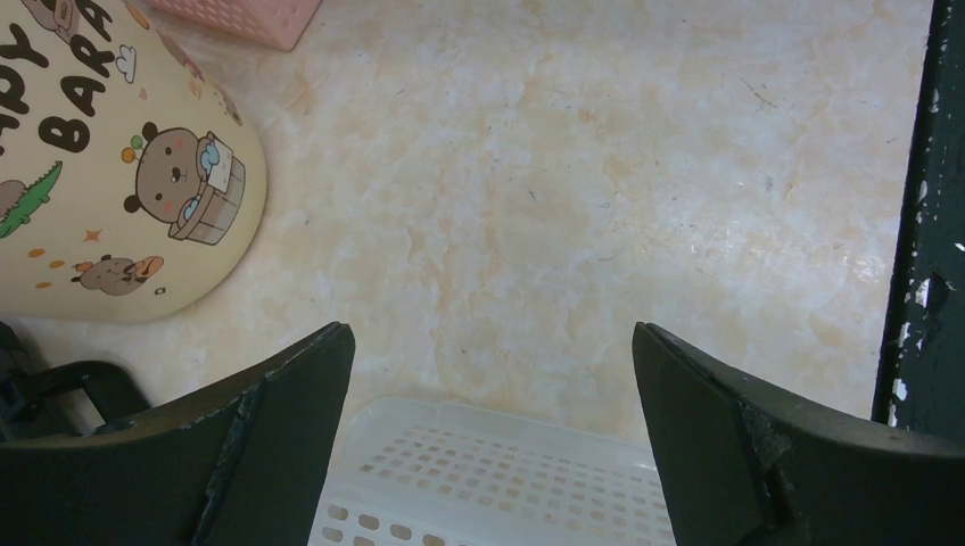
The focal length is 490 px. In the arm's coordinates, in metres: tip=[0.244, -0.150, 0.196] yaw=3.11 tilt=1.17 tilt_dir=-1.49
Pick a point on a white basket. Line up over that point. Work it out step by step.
White basket: pixel (453, 474)
Spot straight below the gripper: (558, 379)
Error right in the image ≈ -0.047 m
Error up in the image ≈ -0.052 m
Image right, in the arm's axes = (cos(yaw), sin(yaw)) = (cos(3.11), sin(3.11)) = (-1.000, 0.032)
Image up, in the arm's axes = (-sin(yaw), cos(yaw)) = (-0.032, -1.000)
Move = error right × image right + error up × image up = -0.047 × (-1.000, 0.032) + (-0.052) × (-0.032, -1.000) = (0.049, 0.050) m
Target = tip + move = (0.244, -0.150) + (0.049, 0.050) = (0.293, -0.100) m
Length of the move = √(0.049² + 0.050²) = 0.070 m
Lined up to begin with (within 0.02 m)? 0.070 ≥ 0.02, so no
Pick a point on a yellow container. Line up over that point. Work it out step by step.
Yellow container: pixel (135, 179)
Spot straight below the gripper: (558, 379)
Error right in the image ≈ -0.216 m
Error up in the image ≈ 0.103 m
Image right, in the arm's axes = (cos(yaw), sin(yaw)) = (cos(3.11), sin(3.11)) = (-1.000, 0.032)
Image up, in the arm's axes = (-sin(yaw), cos(yaw)) = (-0.032, -1.000)
Move = error right × image right + error up × image up = -0.216 × (-1.000, 0.032) + 0.103 × (-0.032, -1.000) = (0.213, -0.110) m
Target = tip + move = (0.244, -0.150) + (0.213, -0.110) = (0.457, -0.260) m
Length of the move = √(0.213² + (-0.110)²) = 0.240 m
Lined up to begin with (within 0.02 m)? 0.240 ≥ 0.02, so no
